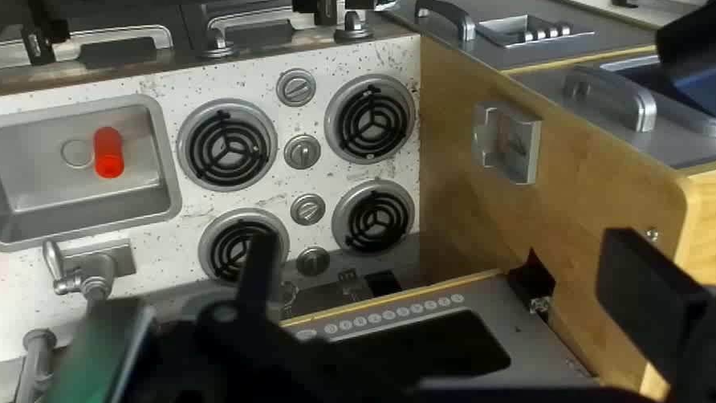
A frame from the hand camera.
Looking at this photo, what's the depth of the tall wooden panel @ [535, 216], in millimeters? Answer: 574 mm or so.
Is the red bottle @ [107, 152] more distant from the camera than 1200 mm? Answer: No
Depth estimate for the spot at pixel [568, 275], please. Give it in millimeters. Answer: Looks like 540 mm.
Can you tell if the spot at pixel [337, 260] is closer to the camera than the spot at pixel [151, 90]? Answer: No
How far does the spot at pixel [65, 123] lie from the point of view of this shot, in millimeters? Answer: It's roughly 761 mm from the lens.
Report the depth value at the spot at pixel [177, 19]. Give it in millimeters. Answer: The camera is 861 mm from the spot at pixel [177, 19].
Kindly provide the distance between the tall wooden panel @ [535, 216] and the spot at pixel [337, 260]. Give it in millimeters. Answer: roughly 365 mm
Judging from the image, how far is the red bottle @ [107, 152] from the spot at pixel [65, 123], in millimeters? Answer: Roughly 80 mm in a straight line.
